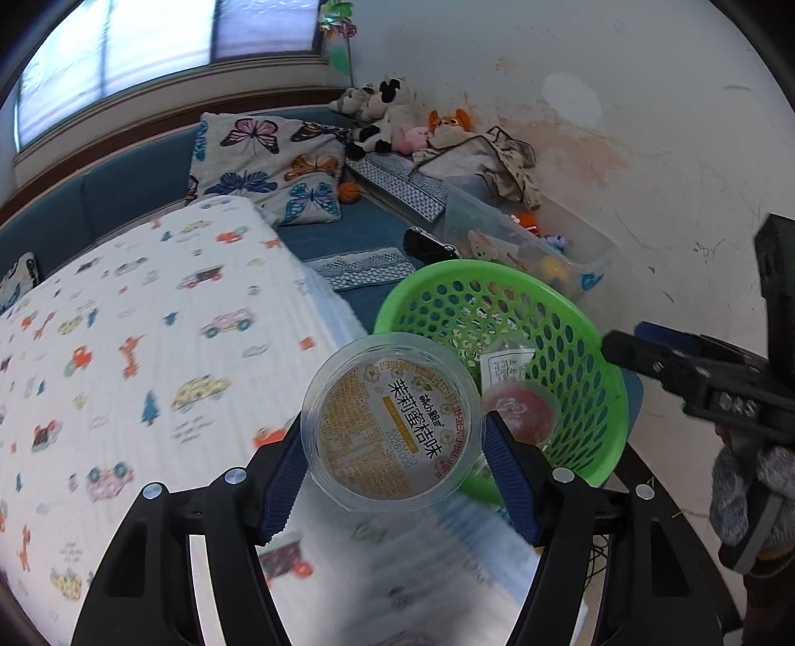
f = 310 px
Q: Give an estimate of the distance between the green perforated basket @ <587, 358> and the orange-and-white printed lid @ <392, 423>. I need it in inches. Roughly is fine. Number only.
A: 12
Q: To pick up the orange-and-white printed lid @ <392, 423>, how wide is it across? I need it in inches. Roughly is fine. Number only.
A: 3
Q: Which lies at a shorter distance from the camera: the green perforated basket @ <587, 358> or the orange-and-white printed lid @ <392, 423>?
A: orange-and-white printed lid
